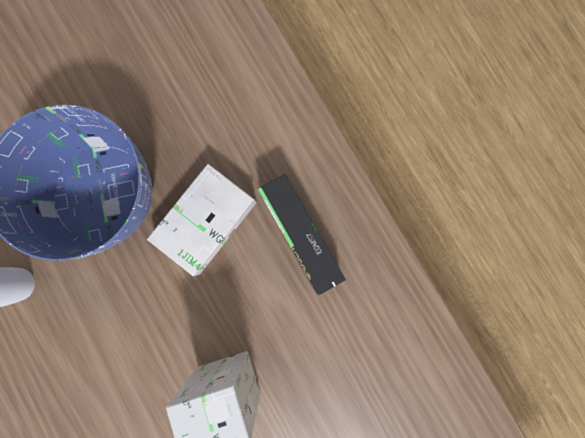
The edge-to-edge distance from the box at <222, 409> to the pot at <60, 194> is 11 cm.
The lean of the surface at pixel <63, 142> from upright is 16 degrees.
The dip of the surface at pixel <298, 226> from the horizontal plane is 0 degrees.
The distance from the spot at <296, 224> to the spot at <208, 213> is 7 cm.
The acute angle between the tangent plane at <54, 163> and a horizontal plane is 72 degrees.
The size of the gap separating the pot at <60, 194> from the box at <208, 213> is 1 cm.
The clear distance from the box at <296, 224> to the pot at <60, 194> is 8 cm.
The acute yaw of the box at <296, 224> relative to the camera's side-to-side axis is 61 degrees.
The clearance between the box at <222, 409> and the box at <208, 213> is 7 cm.
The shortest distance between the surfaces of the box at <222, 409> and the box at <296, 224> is 8 cm.
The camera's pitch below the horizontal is 85 degrees.
